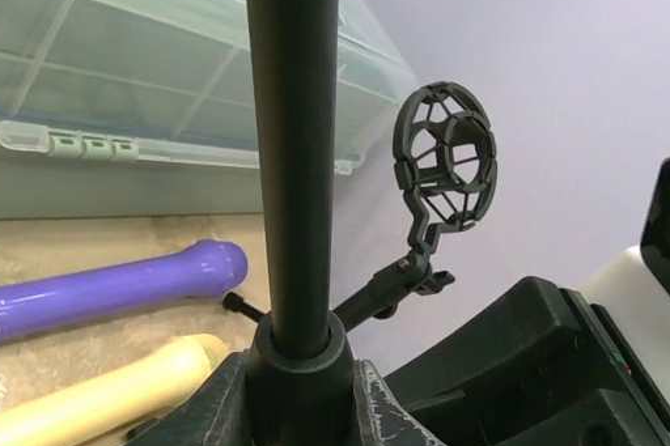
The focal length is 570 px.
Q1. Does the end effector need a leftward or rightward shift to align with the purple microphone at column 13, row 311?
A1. left

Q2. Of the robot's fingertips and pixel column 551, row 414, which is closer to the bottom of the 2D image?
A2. pixel column 551, row 414

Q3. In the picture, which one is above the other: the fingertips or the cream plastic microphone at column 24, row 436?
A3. the fingertips

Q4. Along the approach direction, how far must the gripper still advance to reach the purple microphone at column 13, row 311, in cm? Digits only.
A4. 12.3

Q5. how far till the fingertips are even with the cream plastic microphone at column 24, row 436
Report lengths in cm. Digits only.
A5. 5.4

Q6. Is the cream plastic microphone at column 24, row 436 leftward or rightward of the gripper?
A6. left

